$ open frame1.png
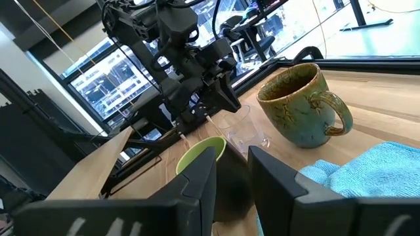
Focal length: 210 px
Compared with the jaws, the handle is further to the right in the image.
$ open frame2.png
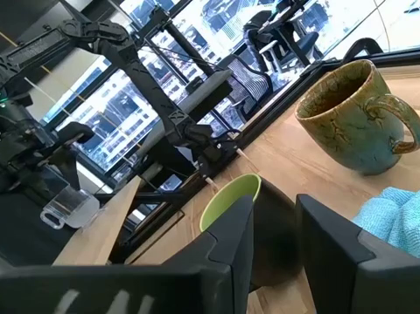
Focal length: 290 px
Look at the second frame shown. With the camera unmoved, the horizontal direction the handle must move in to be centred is left.
